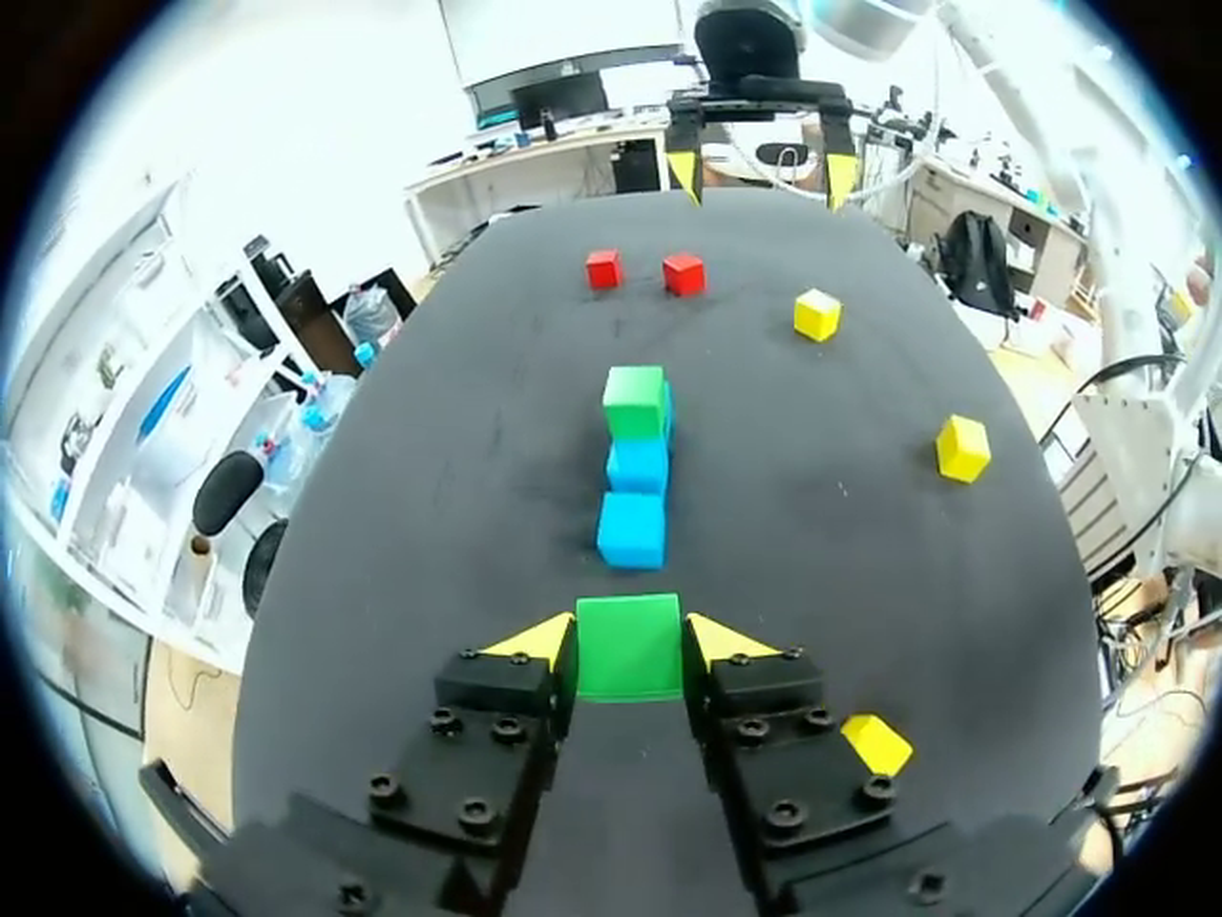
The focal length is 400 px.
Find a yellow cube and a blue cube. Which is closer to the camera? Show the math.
Yellow cube: pixel (816, 310), depth ≈ 29.0 cm
Blue cube: pixel (634, 516), depth ≈ 20.6 cm
Depths: 20.6 < 29.0
Closer: blue cube
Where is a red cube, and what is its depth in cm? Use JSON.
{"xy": [680, 268], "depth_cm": 35.1}
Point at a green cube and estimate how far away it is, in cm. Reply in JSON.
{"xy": [631, 635], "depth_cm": 10.7}
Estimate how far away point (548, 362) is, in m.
0.340
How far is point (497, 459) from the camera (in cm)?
28.3
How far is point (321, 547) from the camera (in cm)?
25.9
